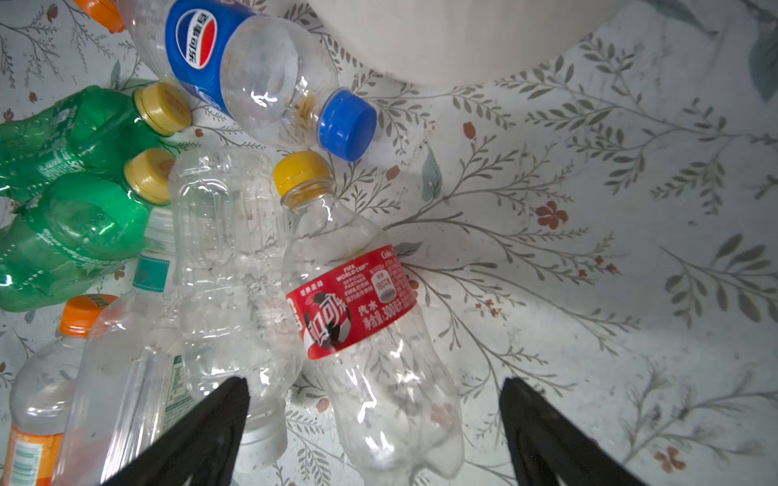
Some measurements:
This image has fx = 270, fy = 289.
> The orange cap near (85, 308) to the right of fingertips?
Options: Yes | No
No
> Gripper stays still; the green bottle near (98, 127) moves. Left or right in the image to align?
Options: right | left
right
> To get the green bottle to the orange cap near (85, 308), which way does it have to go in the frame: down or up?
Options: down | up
down
